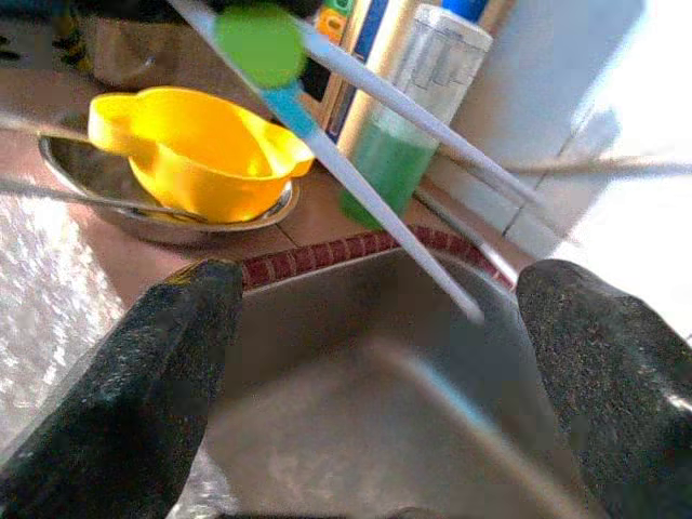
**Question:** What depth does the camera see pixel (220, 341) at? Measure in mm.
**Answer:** 85

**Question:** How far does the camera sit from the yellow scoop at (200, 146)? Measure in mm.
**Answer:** 327

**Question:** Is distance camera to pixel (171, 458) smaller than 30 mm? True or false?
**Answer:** False.

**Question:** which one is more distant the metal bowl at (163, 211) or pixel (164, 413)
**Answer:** metal bowl at (163, 211)

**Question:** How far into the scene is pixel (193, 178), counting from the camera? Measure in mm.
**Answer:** 251

